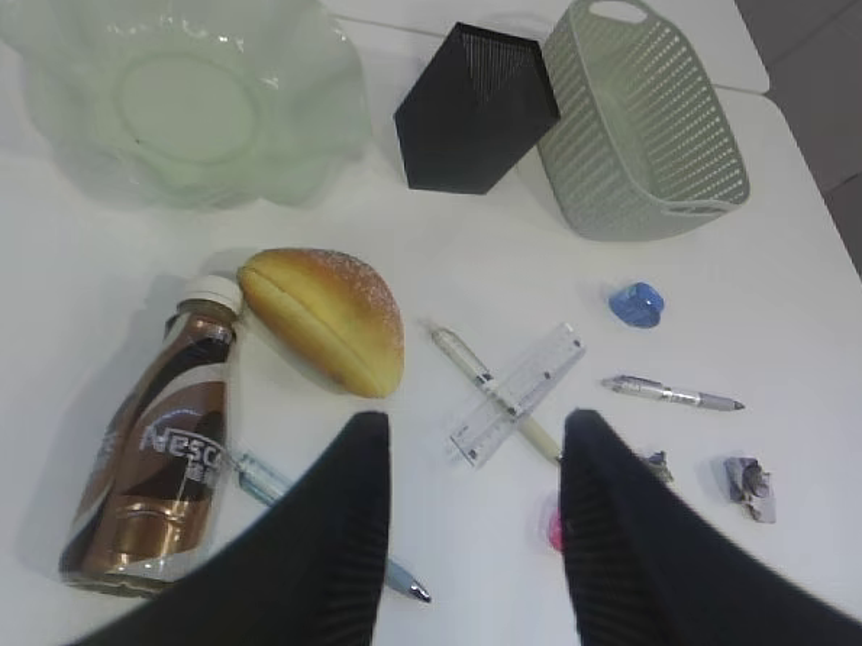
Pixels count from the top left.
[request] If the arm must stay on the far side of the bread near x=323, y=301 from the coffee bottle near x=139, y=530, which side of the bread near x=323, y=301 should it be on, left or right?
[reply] Right.
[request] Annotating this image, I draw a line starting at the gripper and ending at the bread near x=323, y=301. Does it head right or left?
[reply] Left.
